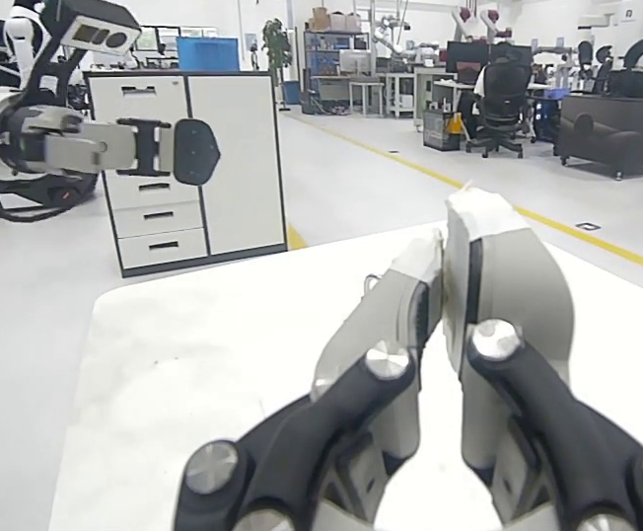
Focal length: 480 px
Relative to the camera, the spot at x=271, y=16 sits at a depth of 7.01 m.
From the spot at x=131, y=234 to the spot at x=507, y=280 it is 2.67 m.
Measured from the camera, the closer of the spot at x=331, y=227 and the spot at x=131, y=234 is the spot at x=131, y=234.
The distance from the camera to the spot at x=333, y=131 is 6.14 m.
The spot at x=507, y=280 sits 0.10 m from the camera.
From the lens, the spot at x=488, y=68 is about 4.58 m away.
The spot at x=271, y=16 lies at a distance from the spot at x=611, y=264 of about 6.46 m.
